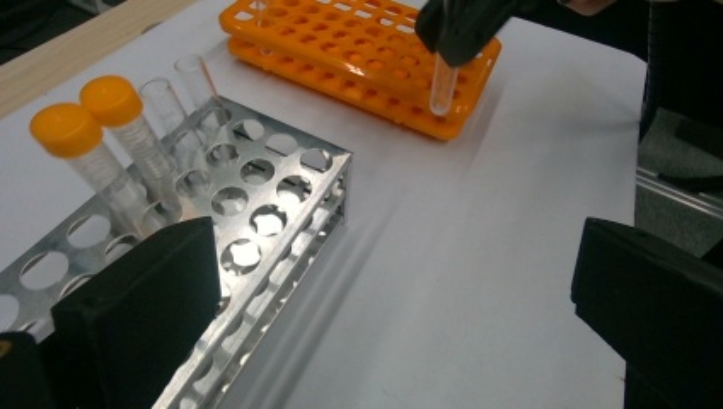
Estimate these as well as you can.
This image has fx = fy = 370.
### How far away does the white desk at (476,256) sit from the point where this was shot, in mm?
273 mm.

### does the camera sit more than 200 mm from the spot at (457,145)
Yes.

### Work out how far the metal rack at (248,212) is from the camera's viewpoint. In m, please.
0.189 m.

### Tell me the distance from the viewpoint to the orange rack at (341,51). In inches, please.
12.5 in.

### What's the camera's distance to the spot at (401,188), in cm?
30.1 cm.

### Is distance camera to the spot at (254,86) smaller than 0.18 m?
No.

